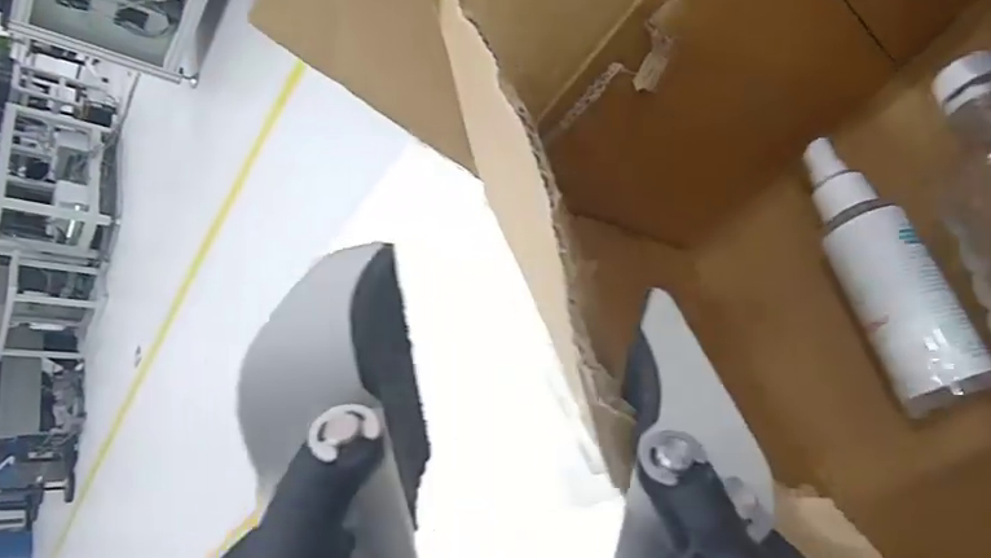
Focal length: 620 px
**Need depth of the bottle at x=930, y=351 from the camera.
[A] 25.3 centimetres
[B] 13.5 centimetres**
A

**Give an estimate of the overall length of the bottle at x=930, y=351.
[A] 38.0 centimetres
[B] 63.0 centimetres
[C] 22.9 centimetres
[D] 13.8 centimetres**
D

